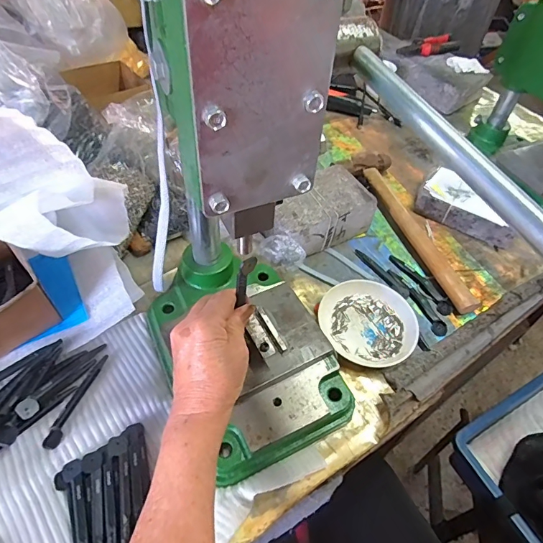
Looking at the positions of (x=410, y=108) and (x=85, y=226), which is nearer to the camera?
(x=410, y=108)

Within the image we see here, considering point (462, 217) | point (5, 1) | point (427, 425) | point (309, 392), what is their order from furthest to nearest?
point (427, 425) → point (5, 1) → point (462, 217) → point (309, 392)

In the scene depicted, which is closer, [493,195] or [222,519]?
[493,195]

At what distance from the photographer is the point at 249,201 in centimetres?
25.8

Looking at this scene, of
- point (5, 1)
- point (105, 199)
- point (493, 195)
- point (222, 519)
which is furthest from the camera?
point (5, 1)

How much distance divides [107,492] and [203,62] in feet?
1.155

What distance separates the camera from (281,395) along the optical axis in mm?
403

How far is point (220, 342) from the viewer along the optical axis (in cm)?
32.9

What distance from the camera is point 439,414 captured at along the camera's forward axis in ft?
3.235

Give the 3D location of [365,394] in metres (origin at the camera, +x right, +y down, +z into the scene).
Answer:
(0.102, 0.133, 0.440)

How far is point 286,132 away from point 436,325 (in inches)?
14.38

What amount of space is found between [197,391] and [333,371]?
15.9 centimetres

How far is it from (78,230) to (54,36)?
37.5cm

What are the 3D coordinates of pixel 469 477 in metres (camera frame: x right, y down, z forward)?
(0.275, 0.285, 0.561)

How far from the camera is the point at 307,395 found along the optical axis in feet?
1.321

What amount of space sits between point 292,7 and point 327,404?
0.342 meters

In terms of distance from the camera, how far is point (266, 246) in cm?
51.9

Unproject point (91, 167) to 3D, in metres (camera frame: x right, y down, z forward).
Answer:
(-0.226, -0.131, 0.524)

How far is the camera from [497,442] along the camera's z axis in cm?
63.3

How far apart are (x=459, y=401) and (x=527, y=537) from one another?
20.43 inches

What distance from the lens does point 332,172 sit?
1.960ft

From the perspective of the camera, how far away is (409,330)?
48.7 cm

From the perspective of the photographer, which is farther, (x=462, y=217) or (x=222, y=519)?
(x=462, y=217)
